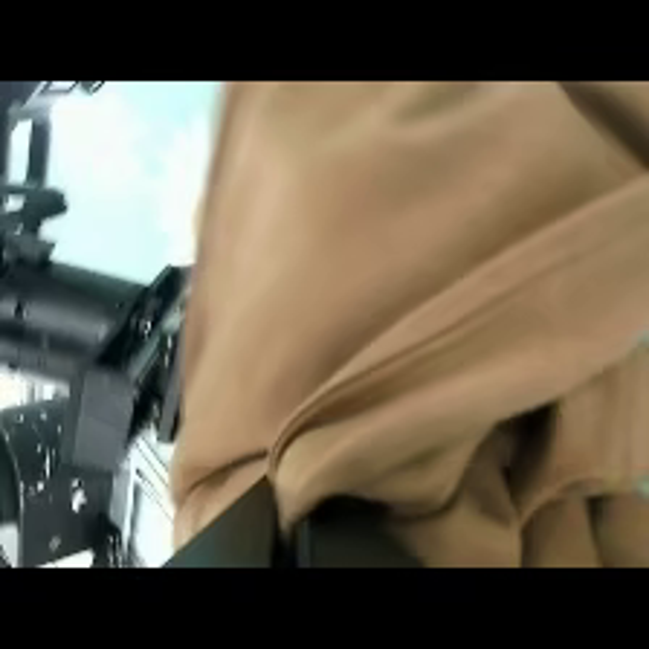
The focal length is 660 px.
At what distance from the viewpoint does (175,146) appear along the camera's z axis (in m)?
0.39

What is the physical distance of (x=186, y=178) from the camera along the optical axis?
39.0 centimetres

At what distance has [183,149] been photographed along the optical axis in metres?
0.39

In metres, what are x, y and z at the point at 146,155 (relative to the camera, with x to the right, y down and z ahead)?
(-0.087, -0.132, 0.426)

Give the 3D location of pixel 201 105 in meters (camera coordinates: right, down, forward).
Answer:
(-0.044, -0.138, 0.360)

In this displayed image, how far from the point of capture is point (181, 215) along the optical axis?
0.41 m

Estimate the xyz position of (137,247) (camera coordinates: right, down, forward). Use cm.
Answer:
(-10.1, -7.9, 46.7)

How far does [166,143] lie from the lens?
401 mm

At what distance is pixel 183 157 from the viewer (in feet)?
1.28

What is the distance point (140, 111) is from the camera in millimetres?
418

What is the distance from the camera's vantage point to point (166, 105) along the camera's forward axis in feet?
1.28

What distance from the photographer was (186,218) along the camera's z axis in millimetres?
402
